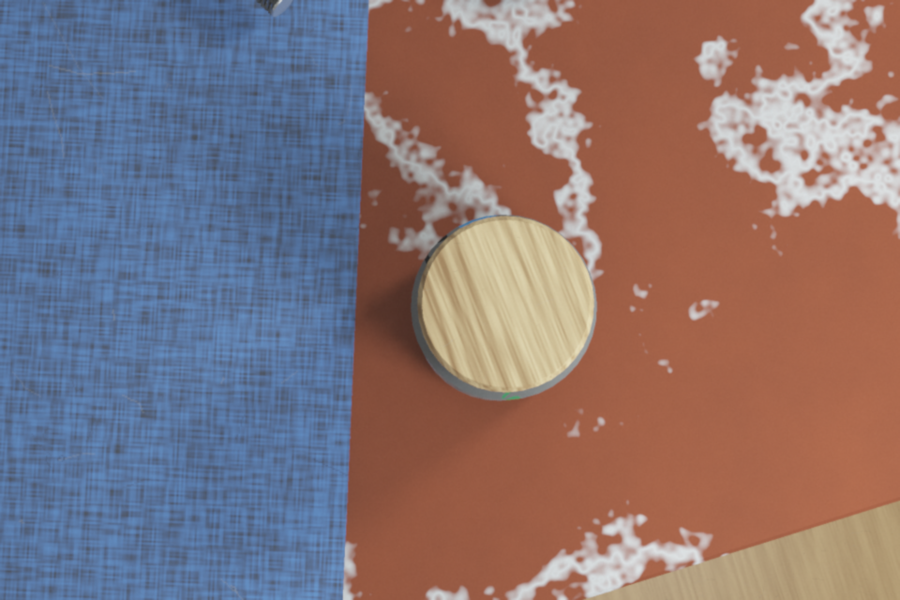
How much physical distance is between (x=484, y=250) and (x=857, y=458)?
0.740 feet

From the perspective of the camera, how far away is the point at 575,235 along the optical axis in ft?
2.132

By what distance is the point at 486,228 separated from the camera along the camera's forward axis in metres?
0.552

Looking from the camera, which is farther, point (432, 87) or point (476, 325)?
point (432, 87)

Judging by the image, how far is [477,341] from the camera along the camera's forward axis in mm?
548

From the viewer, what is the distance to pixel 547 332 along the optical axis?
54.8 centimetres

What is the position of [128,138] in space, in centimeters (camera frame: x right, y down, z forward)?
(-15.8, -7.9, 65.3)

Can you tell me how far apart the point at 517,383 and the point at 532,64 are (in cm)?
18.7

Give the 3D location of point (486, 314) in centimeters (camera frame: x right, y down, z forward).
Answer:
(1.5, 0.6, 54.9)

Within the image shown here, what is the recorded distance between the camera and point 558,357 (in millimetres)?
547

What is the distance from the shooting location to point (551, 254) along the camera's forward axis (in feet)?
1.807

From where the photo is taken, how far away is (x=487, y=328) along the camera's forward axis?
0.548 meters

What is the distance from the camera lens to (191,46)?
65.7 centimetres

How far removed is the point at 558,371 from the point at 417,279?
7.3cm

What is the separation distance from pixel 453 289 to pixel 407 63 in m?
0.157

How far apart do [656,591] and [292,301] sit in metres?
0.849

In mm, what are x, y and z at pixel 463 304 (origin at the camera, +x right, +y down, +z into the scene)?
(6, 2, 549)

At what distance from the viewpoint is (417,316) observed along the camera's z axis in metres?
0.566

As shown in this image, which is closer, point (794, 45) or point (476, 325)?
point (476, 325)

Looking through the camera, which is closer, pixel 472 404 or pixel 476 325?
pixel 476 325

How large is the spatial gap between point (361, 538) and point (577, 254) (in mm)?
185
